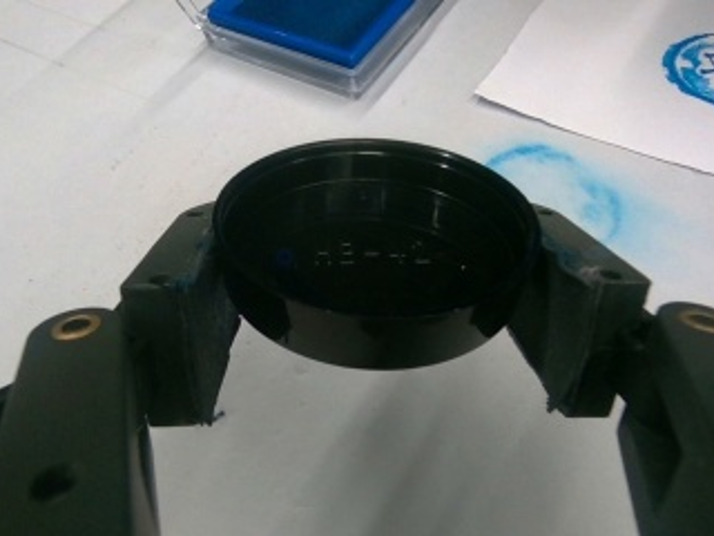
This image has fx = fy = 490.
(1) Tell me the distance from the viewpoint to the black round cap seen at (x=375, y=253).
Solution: 9.2 centimetres
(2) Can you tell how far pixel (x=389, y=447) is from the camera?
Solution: 13.1 centimetres
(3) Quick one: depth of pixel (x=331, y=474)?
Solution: 12.9 centimetres
